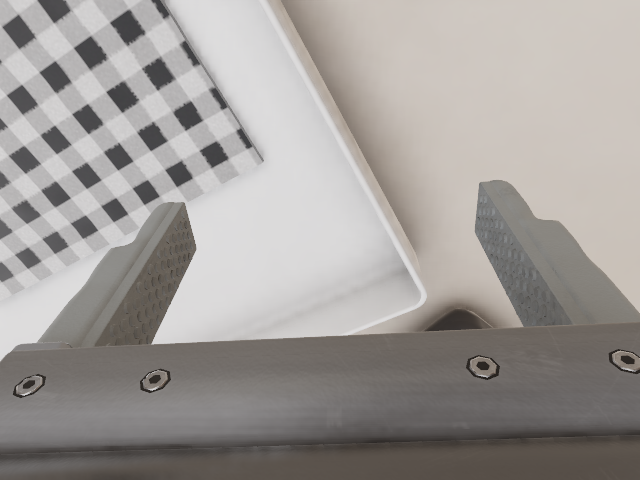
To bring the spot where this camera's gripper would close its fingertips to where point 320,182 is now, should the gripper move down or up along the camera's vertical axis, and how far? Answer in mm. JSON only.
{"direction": "up", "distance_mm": 30}

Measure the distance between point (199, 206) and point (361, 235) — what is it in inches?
4.51

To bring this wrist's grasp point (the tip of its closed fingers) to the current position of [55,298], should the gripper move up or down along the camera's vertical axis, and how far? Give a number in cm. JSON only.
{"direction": "down", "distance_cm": 5.4}

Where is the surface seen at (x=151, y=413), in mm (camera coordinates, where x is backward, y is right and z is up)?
(-67, -24, -25)

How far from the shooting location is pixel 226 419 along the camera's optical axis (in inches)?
2.56

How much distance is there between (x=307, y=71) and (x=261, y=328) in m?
0.212

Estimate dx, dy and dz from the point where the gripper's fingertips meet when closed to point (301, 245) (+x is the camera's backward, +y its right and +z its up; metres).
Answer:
(-0.169, -0.017, -0.012)

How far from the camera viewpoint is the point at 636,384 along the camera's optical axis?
2.52 inches

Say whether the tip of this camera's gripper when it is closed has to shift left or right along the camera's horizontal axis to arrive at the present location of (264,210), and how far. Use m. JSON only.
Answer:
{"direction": "left", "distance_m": 0.042}

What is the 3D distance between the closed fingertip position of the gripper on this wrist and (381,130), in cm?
14.6

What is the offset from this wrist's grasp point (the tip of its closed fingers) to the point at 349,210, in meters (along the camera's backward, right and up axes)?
(-0.154, 0.016, 0.012)

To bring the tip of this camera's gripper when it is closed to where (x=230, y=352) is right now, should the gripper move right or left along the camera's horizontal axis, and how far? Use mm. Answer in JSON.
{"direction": "left", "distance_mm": 19}

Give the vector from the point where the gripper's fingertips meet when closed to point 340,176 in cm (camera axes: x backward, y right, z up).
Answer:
(-14.1, 1.0, 3.4)

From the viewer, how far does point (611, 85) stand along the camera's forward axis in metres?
0.274

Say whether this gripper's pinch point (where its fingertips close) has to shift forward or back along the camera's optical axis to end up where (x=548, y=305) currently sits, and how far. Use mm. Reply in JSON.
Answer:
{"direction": "back", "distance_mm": 58}

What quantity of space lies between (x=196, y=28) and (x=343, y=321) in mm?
207

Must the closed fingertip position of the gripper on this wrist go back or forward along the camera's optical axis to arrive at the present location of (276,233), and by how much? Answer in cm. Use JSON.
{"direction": "forward", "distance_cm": 16.4}

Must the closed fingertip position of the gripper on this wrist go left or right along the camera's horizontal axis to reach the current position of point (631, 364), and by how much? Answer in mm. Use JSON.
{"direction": "right", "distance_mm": 41}

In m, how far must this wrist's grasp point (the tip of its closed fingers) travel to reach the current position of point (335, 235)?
0.164

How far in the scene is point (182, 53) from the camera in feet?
0.858
